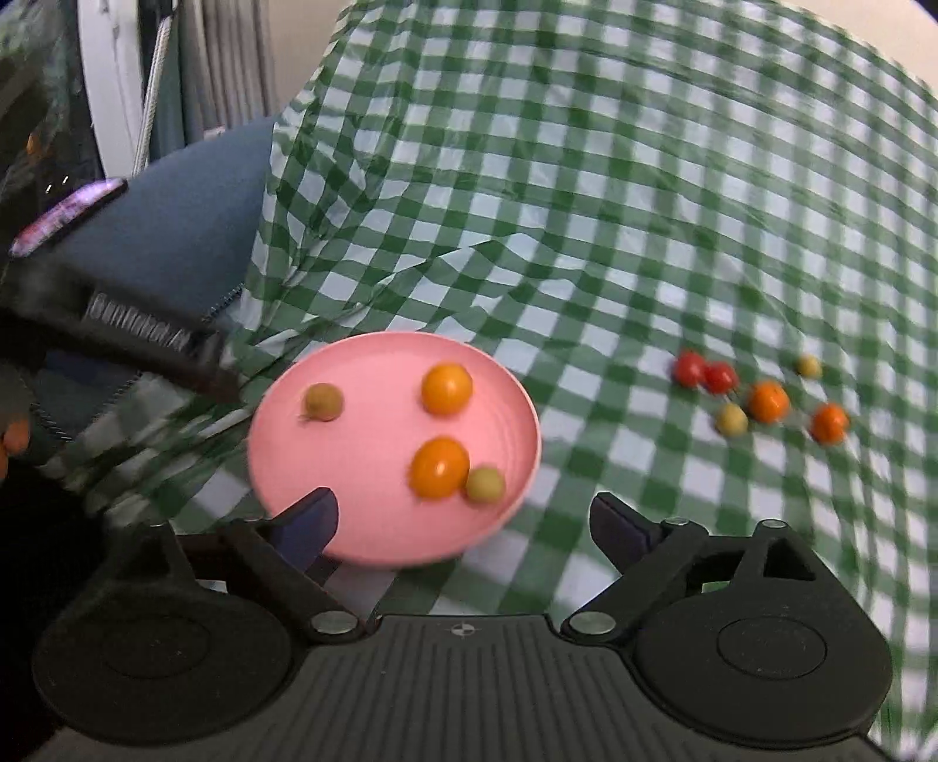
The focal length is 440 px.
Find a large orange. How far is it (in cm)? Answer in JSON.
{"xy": [441, 461], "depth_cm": 26.6}
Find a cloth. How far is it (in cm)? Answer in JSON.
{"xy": [581, 191], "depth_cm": 48.6}
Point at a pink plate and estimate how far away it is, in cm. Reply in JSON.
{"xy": [359, 453], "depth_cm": 30.0}
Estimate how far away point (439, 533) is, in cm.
25.5
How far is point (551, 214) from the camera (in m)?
0.51
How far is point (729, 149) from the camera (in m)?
0.42
